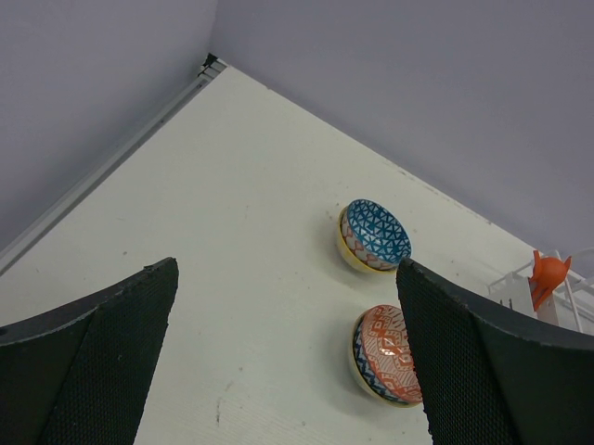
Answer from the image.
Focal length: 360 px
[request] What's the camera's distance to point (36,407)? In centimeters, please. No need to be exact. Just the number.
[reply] 7
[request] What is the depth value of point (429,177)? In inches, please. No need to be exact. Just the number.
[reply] 32
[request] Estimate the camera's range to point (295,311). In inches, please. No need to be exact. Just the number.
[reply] 19
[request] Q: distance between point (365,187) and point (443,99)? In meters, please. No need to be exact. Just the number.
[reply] 0.22
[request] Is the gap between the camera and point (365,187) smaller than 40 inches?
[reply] yes
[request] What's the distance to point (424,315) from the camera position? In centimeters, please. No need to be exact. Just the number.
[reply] 11
